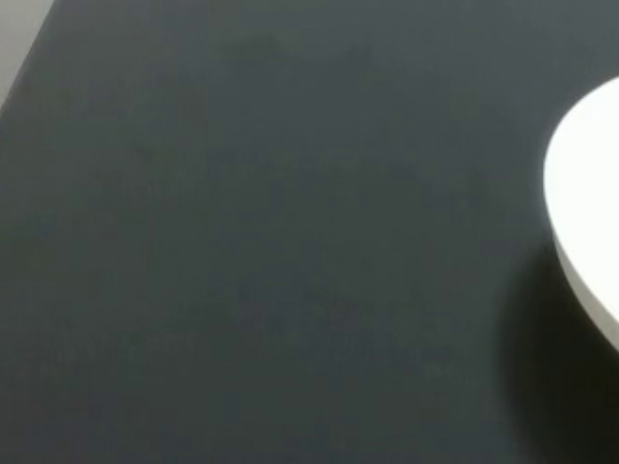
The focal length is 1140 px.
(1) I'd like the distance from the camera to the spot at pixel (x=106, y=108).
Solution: About 16.7 inches.
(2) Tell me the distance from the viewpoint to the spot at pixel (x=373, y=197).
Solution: About 15.8 inches.
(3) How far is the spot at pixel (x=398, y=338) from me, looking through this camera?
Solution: About 14.0 inches.
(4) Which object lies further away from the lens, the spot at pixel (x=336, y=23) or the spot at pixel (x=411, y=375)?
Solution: The spot at pixel (x=336, y=23).
